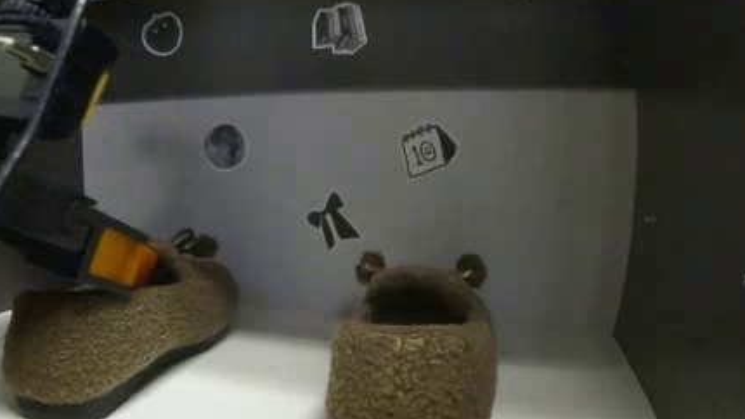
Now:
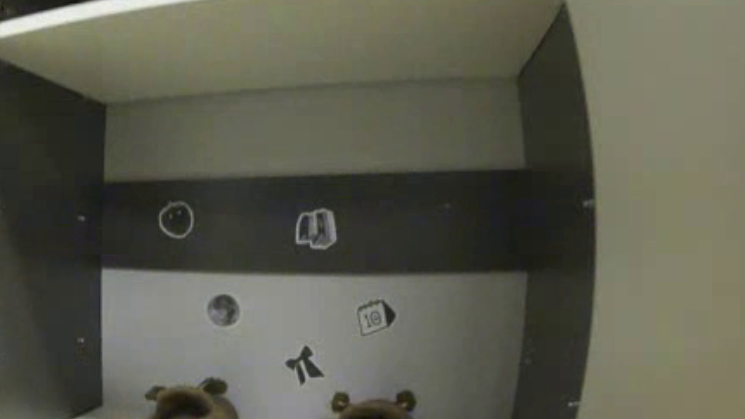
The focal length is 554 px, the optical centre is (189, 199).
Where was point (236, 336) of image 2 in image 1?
[242, 181]
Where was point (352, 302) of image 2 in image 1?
[395, 128]
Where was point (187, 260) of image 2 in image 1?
[178, 83]
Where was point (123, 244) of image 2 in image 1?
[103, 72]
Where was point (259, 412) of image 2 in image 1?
[266, 286]
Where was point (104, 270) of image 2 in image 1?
[85, 107]
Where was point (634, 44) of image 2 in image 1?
out of view
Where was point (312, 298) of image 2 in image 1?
[340, 124]
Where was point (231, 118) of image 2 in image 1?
out of view
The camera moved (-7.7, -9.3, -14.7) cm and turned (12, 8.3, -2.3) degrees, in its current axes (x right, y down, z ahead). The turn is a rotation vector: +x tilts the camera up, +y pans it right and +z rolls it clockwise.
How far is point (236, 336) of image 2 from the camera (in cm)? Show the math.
Match in image 1: (242, 181)
Lens distortion: too large to triangulate
Estimated depth ~ 60.9 cm
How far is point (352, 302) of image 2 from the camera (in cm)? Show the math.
Match in image 1: (395, 128)
Lens distortion: too large to triangulate
Estimated depth ~ 56.5 cm
